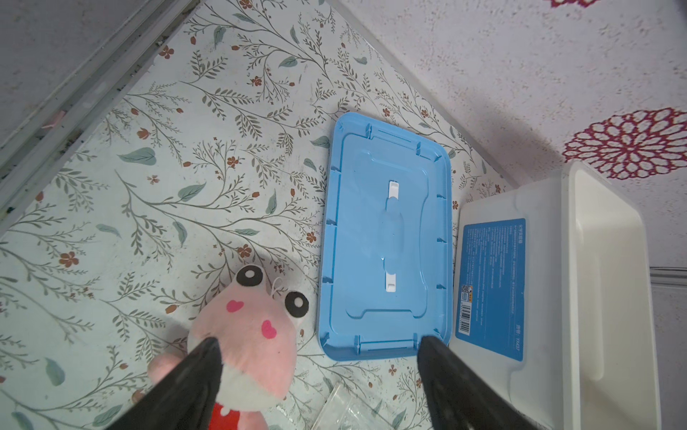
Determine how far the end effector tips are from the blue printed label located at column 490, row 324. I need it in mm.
373 mm.

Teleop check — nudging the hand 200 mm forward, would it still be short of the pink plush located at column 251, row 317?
No.

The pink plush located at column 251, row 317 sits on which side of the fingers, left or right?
Left.

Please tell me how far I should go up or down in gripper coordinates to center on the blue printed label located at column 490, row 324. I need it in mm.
208 mm down.

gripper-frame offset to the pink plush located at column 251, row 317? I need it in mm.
64 mm left, 92 mm down, 97 mm forward.

